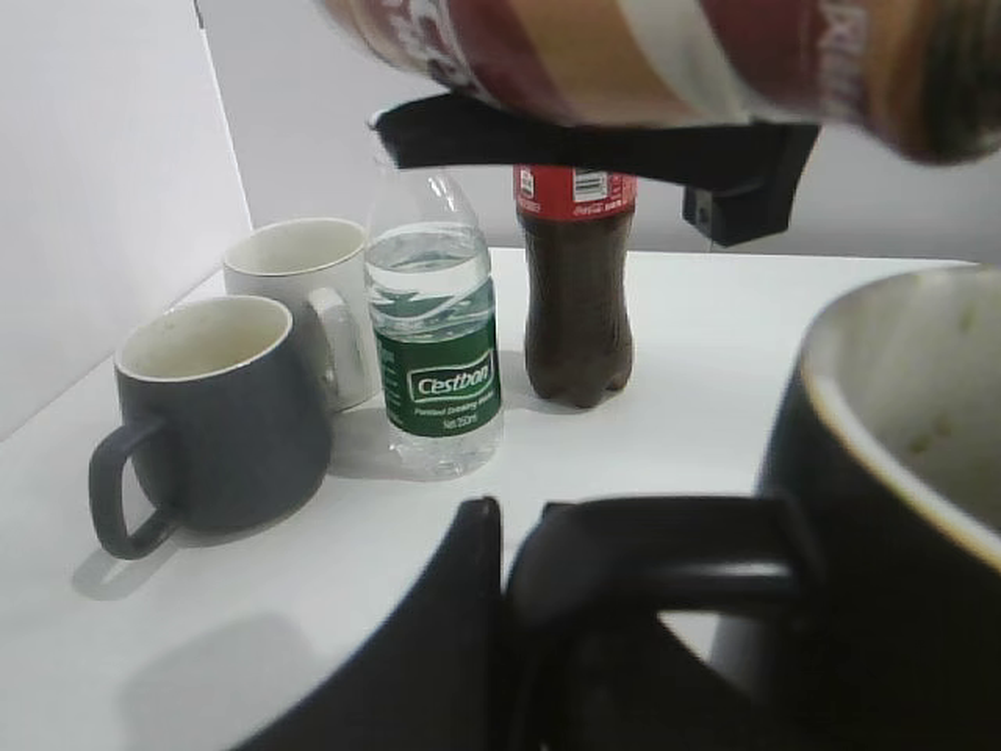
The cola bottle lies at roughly 397 millimeters from the camera.
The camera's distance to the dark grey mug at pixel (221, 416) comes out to 329 millimeters.
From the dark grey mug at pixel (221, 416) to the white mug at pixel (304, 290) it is 99 millimeters.
